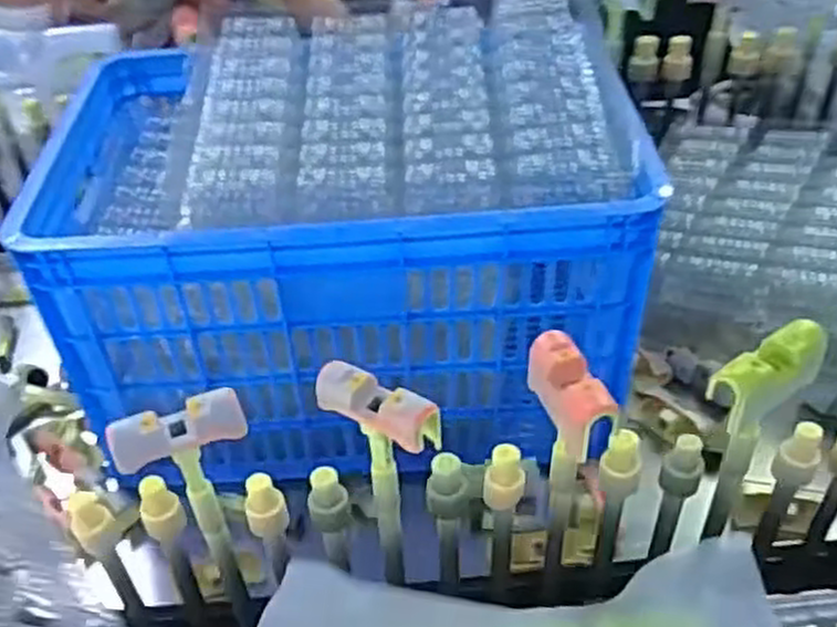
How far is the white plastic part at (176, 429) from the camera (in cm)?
48.0
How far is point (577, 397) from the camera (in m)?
0.476
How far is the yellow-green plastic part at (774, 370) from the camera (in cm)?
50.3
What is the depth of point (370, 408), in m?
0.476
